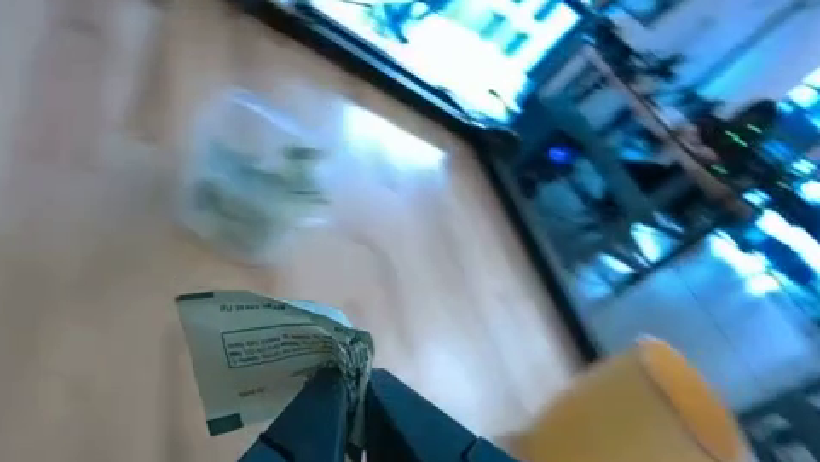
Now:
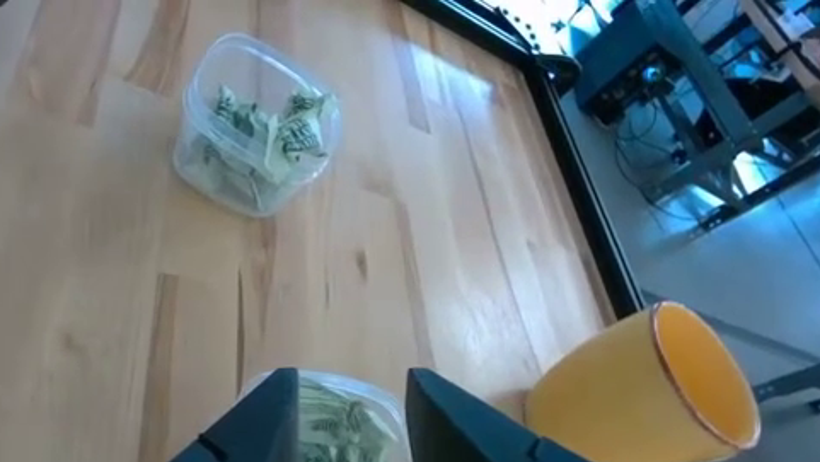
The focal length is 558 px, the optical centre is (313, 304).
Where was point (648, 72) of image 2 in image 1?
[556, 154]
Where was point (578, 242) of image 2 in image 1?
[540, 294]
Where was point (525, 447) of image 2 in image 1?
on the gripper
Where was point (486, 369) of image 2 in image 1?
[483, 411]
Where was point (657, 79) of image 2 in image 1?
[564, 160]
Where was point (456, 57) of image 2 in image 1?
[410, 125]
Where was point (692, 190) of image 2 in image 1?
[603, 258]
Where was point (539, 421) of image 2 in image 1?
[540, 459]
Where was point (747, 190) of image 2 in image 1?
[648, 257]
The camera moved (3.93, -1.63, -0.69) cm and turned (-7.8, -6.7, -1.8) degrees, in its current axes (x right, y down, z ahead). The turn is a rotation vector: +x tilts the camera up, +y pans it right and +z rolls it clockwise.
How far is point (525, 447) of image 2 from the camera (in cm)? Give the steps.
In image 1: it moves with the camera, so can't triangulate
Depth by eye ≈ 7.5 cm
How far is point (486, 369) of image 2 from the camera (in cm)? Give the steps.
In image 1: (483, 411)
Lens distortion: small
Corrected for the turn = (483, 411) rotated by (7.8, 6.7, 1.8) degrees = (551, 343)
Parallax in x = 551 − 486 = 65 px
Pixels from centre = 551 − 313 = 238 px
Depth = (focal length × move right − pixels from centre × move ahead) ÷ parallax = (558 × 3.93 − 238 × (-0.69)) ÷ 65 = (2192.94 − (-164.22)) ÷ 65 = 2357.16 ÷ 65 = 36.3 cm
